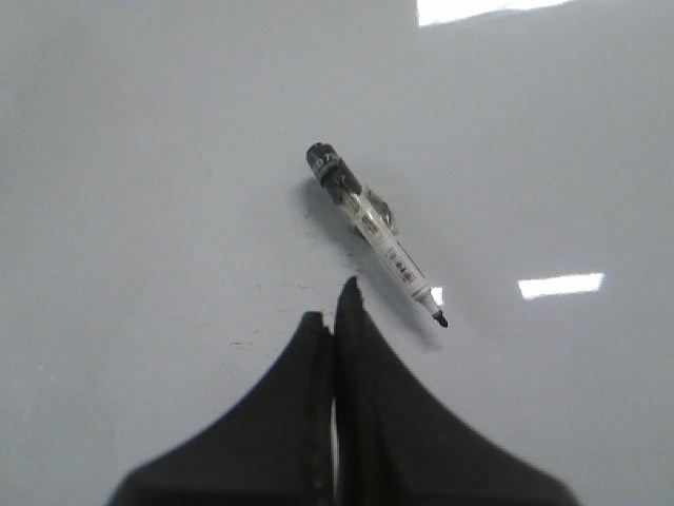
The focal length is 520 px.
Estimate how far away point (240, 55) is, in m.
0.382
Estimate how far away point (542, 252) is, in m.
0.330
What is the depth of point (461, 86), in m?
0.360
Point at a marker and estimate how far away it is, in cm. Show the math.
Location: (377, 234)
Endpoints: (311, 145), (441, 303)
Apparent size = √((441 − 311)² + (303 − 145)²) = 205 px
Physical size ≈ 13.1 cm
Depth = focal length × physical size / apparent size = 520 × 13.1 / 205 = 33.2 cm
